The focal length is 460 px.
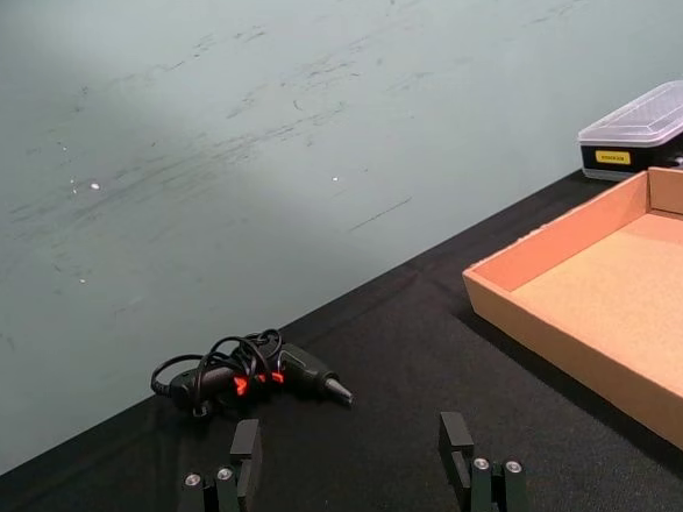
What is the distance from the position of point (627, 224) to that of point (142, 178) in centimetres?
59.1

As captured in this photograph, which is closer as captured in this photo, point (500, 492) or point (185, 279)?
point (500, 492)

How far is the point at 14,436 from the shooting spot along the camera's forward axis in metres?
0.70

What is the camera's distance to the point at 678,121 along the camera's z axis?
44.2 cm

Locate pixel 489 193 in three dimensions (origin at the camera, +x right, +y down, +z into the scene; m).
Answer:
(0.269, -0.114, 0.839)

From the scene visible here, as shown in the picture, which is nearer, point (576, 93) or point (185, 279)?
point (185, 279)

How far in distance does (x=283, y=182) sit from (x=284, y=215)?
0.176 ft

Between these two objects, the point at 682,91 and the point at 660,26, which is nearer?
the point at 682,91

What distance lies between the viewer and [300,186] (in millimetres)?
719

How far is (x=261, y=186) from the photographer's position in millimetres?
699

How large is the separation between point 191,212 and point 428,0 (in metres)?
0.48

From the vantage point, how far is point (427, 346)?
363 mm

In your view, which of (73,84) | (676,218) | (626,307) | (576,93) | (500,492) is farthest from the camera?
(576,93)

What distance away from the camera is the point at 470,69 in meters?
0.75

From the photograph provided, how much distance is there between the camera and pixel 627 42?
83.1cm

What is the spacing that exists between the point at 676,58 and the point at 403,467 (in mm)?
992

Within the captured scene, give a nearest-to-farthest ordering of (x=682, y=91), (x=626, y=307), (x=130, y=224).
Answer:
(x=626, y=307) → (x=682, y=91) → (x=130, y=224)

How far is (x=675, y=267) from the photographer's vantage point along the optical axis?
0.34 m

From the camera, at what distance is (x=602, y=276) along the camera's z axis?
0.36 meters

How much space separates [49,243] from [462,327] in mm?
576

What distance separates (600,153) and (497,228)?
0.14 metres

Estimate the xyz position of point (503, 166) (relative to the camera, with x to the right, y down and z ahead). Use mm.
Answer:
(292, -161, 831)

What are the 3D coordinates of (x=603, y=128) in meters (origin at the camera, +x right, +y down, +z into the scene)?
(0.278, -0.135, 0.486)
